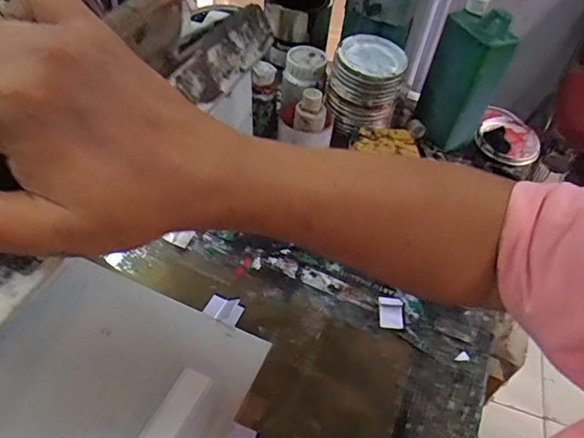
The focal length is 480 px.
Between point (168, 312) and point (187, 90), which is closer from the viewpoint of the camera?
point (187, 90)

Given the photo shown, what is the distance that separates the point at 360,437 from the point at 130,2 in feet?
1.708

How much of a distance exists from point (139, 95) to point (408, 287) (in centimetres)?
22.0

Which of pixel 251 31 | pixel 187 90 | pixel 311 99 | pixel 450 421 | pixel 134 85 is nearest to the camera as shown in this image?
pixel 134 85

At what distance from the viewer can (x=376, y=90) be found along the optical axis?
0.668m

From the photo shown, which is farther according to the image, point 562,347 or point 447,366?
point 447,366

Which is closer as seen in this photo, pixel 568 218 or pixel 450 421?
pixel 568 218

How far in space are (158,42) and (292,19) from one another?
498 mm

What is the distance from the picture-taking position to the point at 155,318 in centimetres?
53.5

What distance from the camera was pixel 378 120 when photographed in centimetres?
70.4

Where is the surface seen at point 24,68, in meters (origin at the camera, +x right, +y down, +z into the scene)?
(-0.098, -0.055, 0.176)

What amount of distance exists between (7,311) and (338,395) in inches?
18.19

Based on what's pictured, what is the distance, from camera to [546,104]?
72.24 inches

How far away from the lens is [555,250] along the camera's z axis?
291mm

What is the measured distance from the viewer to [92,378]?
494 millimetres

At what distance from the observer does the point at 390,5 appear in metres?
0.683

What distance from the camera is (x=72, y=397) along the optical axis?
0.472 metres

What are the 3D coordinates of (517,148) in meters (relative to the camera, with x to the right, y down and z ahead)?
(0.372, -0.116, 0.791)

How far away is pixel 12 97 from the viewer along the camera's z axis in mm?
172

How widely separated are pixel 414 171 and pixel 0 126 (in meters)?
0.215

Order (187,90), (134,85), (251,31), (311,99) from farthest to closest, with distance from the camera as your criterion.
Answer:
(311,99) → (251,31) → (187,90) → (134,85)

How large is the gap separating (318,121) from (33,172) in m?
0.528

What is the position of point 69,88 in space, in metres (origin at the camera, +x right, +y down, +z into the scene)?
(-0.085, -0.050, 0.185)
